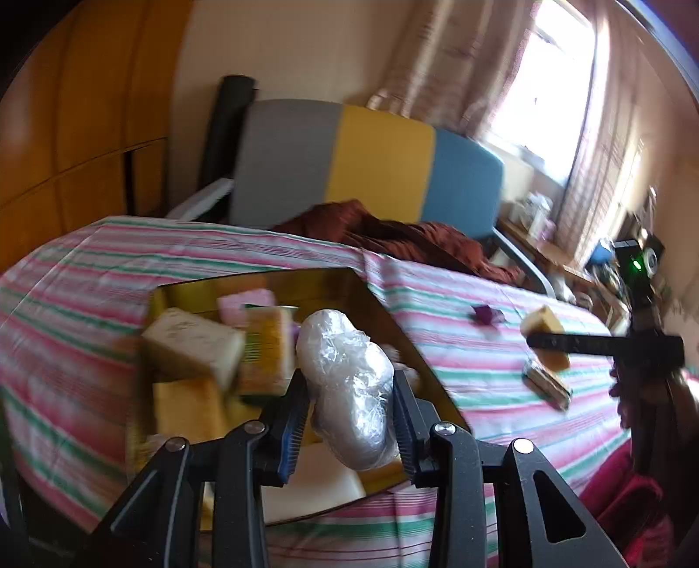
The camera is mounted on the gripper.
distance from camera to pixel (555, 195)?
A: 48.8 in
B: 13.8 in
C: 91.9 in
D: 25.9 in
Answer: A
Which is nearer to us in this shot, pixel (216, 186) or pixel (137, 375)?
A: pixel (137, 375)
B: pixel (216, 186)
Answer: A
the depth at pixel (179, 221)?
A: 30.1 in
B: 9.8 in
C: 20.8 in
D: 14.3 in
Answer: C
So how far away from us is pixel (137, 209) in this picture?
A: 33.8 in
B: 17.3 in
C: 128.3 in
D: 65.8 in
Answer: A
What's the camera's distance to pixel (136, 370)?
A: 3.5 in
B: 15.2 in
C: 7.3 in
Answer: C
